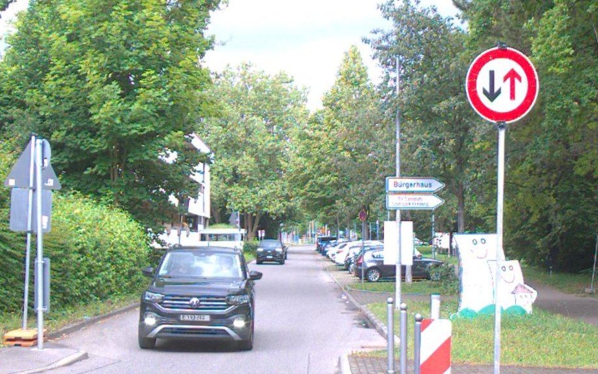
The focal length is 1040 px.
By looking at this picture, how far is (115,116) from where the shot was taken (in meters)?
30.0

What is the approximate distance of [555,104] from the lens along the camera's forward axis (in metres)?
23.5

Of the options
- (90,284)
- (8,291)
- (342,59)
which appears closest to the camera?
(8,291)

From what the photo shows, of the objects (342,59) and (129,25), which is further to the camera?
(342,59)

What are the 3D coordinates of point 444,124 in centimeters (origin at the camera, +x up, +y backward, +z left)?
(145, -2548, -355)

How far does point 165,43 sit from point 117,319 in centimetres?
1006

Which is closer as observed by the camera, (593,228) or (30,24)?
(30,24)

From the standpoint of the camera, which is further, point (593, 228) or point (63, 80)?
point (593, 228)

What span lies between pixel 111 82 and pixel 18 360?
18.2 m

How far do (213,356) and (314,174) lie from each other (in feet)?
162

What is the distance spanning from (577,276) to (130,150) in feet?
73.0

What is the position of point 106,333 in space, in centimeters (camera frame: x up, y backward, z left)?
(-253, -1898, 348)

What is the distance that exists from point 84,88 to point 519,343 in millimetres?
17636

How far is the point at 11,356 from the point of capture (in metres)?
14.2

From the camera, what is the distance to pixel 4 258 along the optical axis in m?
17.3

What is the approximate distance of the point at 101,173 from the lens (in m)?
30.8

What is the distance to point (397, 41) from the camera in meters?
25.3

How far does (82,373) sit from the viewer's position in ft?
42.7

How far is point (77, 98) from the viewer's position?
30.9 meters

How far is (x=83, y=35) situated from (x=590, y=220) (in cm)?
2484

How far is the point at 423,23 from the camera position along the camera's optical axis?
25.3 m

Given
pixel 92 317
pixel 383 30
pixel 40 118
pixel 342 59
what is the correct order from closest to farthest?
pixel 92 317, pixel 383 30, pixel 40 118, pixel 342 59

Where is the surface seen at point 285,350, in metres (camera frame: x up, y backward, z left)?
(-2.44, -16.30, 0.22)
